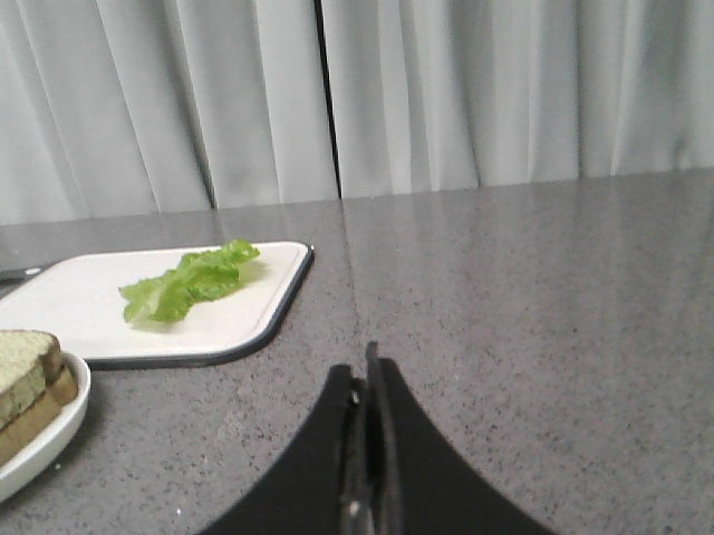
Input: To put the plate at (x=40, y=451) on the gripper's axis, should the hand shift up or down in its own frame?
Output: Down.
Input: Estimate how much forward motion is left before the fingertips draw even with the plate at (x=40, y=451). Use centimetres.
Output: About 14.6 centimetres.
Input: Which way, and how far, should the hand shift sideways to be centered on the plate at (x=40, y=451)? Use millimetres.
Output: Left: 175 millimetres.
